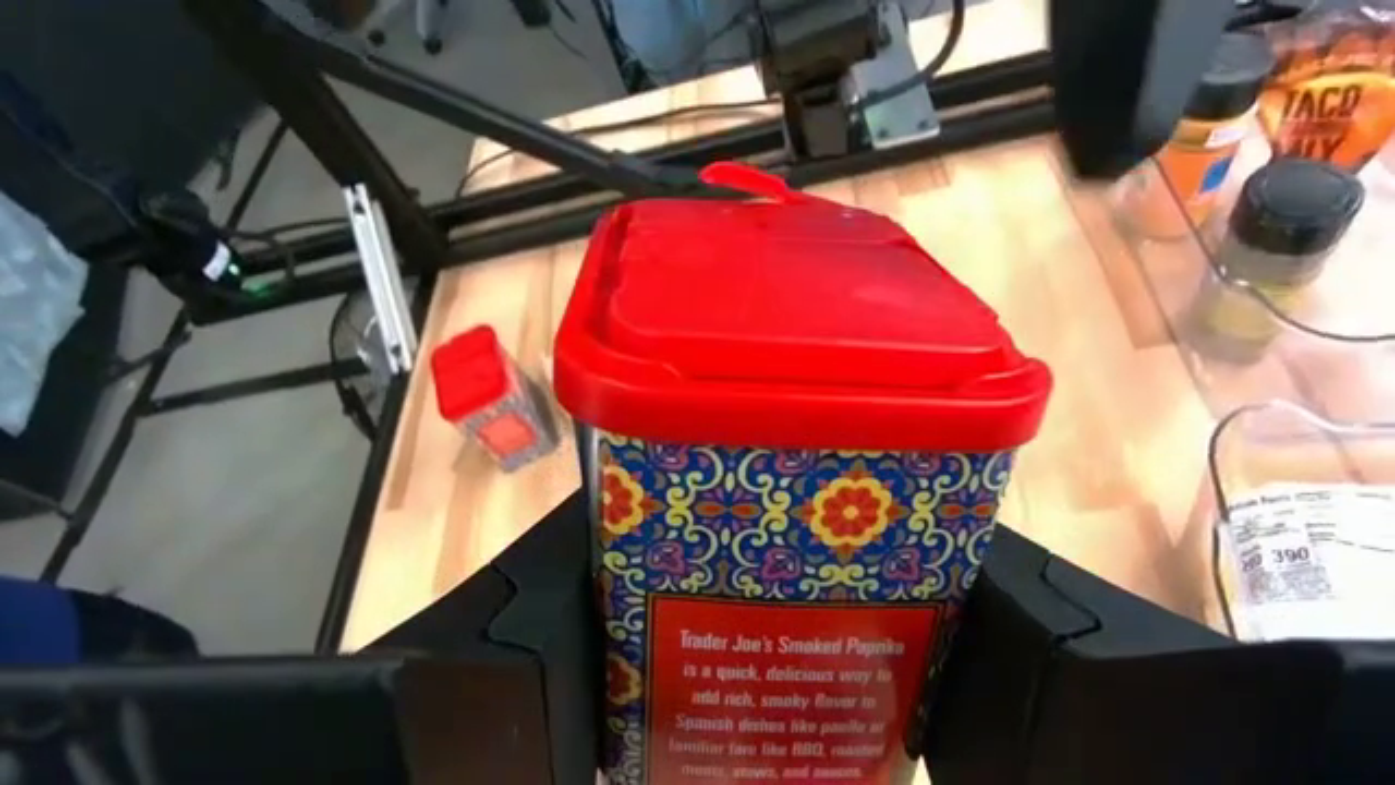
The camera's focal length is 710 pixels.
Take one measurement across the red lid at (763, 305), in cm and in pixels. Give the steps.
True size ≈ 4.0 cm
Opposite edges: (572, 296), (994, 317)
Size in pixels = √((994 − 572)² + (317 − 296)²) = 423 px
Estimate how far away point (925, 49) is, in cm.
61.5
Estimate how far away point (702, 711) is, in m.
0.074
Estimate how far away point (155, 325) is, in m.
2.251
